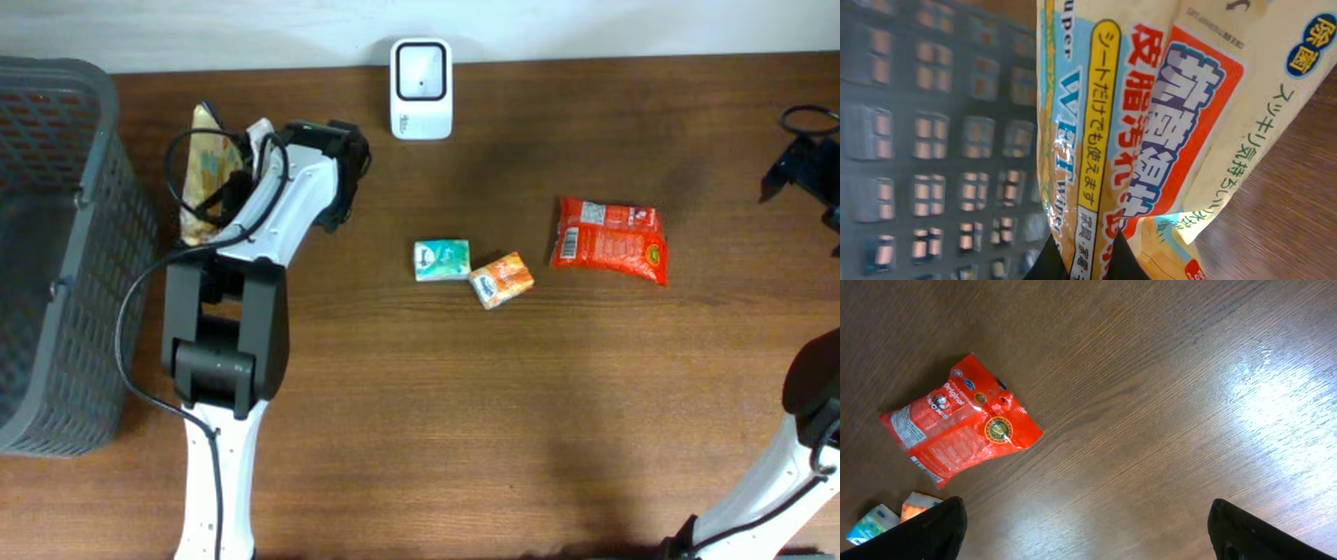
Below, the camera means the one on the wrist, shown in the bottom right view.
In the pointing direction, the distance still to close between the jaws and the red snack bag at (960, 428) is 157 mm.
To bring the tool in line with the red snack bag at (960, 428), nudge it left.
